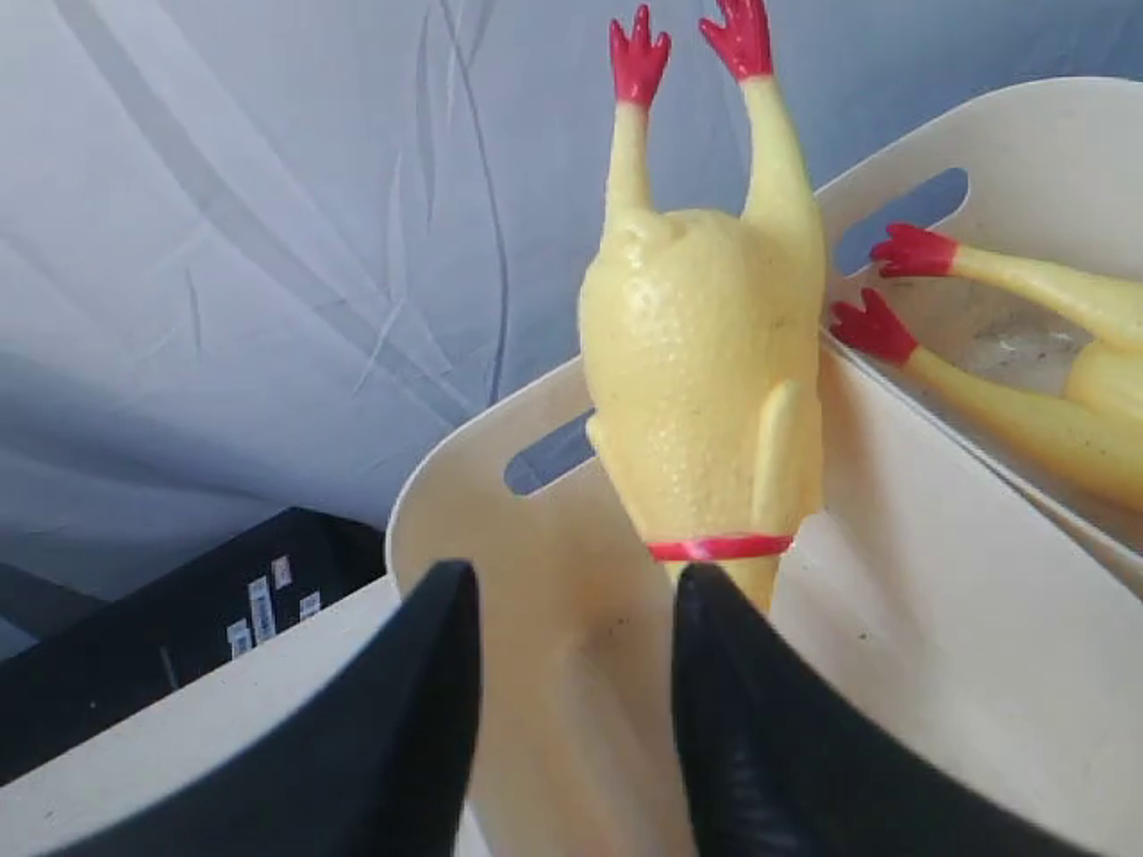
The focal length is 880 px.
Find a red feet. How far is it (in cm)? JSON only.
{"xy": [636, 61], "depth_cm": 35.9}
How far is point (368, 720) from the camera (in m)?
0.078
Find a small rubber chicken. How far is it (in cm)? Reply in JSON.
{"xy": [700, 302], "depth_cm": 27.4}
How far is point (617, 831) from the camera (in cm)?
35.6
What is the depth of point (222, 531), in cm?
80.0
